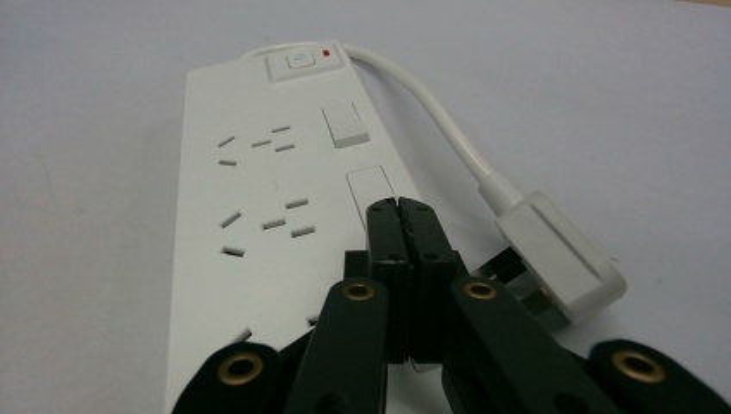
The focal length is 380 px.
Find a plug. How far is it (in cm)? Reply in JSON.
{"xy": [580, 280], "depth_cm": 9.7}
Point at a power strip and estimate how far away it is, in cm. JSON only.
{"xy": [290, 161], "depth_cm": 14.5}
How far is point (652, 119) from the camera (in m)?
0.18
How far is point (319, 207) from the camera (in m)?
0.13
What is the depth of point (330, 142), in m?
0.15
